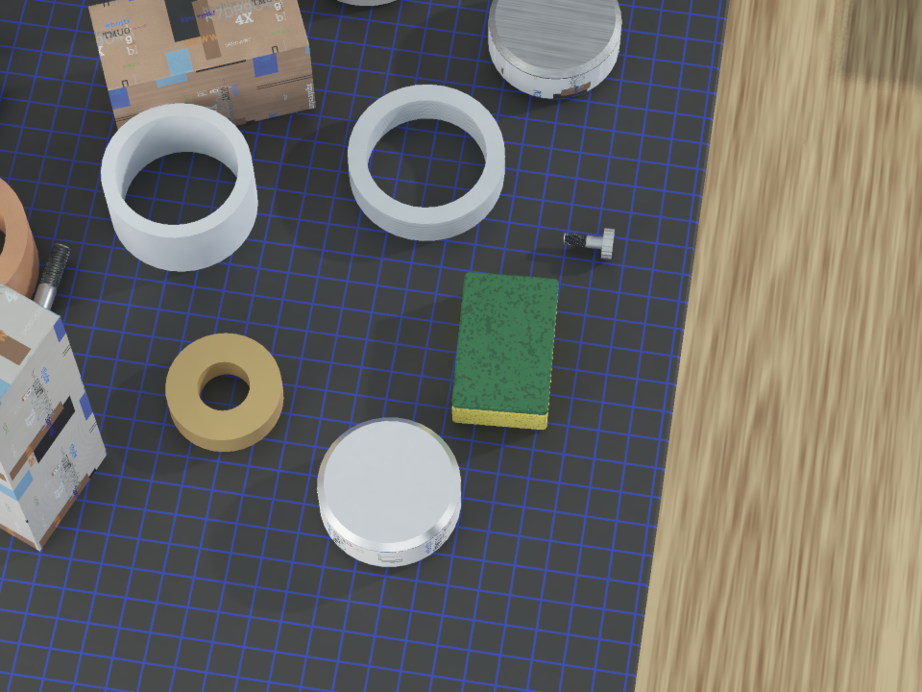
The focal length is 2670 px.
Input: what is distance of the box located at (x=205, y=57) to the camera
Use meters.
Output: Roughly 1.64 m
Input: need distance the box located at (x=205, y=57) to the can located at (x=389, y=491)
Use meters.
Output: Roughly 0.29 m
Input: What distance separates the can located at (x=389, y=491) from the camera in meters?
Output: Roughly 1.57 m
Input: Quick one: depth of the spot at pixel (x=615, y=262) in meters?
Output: Roughly 1.67 m
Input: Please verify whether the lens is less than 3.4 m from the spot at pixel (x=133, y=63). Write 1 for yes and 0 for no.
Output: 1
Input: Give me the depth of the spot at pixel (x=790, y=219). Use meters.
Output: Roughly 2.48 m
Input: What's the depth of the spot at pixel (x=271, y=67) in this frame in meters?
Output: Roughly 1.65 m
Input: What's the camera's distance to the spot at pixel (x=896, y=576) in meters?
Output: Roughly 2.34 m
